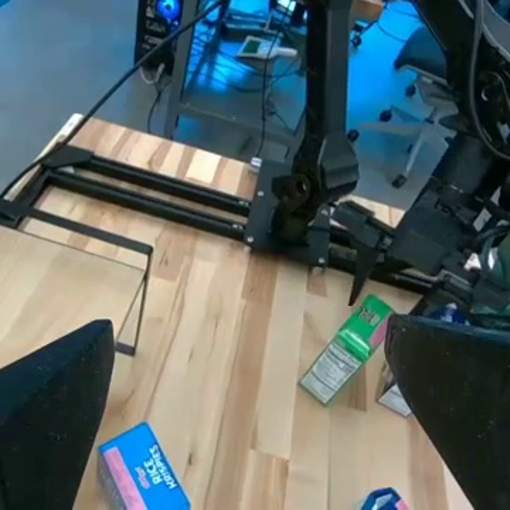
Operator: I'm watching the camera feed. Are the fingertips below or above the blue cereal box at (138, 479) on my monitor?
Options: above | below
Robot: above
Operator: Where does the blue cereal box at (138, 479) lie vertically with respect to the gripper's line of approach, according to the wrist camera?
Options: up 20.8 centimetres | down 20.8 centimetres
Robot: down 20.8 centimetres
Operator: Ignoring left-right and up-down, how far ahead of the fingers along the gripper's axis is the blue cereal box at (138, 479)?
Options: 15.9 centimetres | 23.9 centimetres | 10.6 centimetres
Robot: 15.9 centimetres
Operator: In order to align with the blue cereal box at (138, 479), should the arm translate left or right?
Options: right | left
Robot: left
